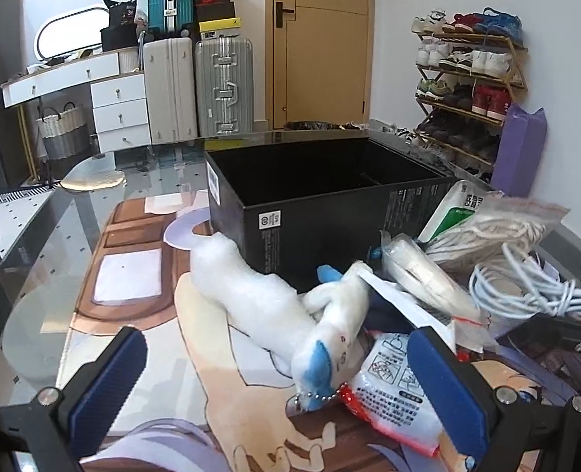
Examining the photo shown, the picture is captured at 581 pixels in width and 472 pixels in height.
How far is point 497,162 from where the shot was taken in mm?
1204

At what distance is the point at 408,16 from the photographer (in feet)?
5.702

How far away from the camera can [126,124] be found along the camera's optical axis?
1.610m

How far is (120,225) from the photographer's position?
0.945 feet

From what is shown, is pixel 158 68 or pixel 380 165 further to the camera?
pixel 158 68

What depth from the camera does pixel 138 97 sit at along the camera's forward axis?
1549 millimetres

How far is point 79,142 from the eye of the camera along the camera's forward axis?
159.1cm

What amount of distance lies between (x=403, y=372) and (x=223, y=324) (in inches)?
4.42

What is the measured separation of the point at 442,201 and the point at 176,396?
0.223m

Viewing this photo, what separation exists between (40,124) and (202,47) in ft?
3.766

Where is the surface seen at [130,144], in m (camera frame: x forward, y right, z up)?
(1.685, -0.985, 0.573)

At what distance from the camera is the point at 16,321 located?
16.4cm

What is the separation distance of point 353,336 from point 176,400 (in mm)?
98

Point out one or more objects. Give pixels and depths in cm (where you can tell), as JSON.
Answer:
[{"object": "red-and-white packet", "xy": [396, 402], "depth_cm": 12.5}, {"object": "white plush toy", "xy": [281, 308], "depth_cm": 16.2}, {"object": "white cable", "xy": [548, 291]}, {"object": "printed mat", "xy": [230, 434], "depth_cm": 12.6}, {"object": "counter", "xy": [28, 287], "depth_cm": 19.8}, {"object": "black box", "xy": [332, 186]}]

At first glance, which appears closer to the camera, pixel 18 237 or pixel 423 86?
pixel 18 237

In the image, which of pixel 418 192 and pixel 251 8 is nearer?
pixel 418 192

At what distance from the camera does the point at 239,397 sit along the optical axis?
5.70 inches

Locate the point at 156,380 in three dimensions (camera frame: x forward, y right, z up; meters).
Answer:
(0.148, -0.074, -0.080)
